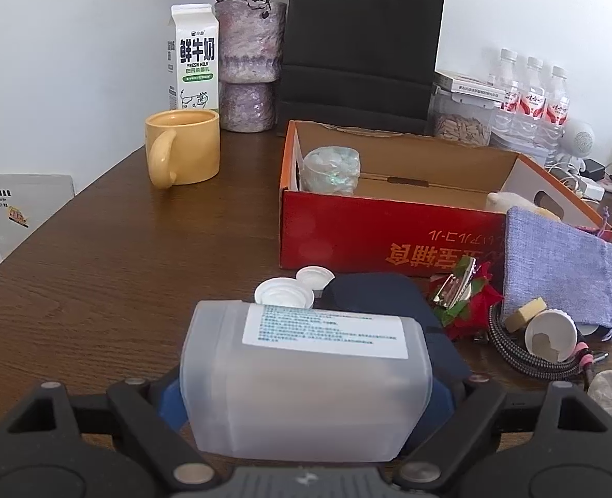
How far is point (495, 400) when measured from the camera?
82mm

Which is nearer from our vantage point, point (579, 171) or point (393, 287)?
point (393, 287)

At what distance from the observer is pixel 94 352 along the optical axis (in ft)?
0.74

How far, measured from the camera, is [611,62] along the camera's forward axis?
0.58 metres

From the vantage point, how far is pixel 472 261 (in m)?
0.25

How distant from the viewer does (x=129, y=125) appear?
791 millimetres

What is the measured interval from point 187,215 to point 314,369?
32.1 cm

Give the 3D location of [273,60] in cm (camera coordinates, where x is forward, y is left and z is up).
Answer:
(60.9, 5.6, 32.4)

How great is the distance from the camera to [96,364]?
218 millimetres

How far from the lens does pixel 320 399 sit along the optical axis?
0.11 metres

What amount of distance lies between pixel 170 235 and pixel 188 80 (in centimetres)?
33.9

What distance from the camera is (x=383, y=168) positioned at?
0.51 metres

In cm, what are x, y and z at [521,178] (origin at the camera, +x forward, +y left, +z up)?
(47.6, -30.1, 10.1)

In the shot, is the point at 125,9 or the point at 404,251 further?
the point at 125,9

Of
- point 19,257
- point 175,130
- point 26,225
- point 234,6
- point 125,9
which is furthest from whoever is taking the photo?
point 26,225

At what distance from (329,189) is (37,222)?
98.5 cm

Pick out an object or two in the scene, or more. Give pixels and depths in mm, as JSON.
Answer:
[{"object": "frosted plastic container", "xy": [310, 375], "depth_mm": 108}, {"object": "red cardboard box", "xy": [383, 236], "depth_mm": 301}]

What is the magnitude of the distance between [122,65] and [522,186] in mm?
811
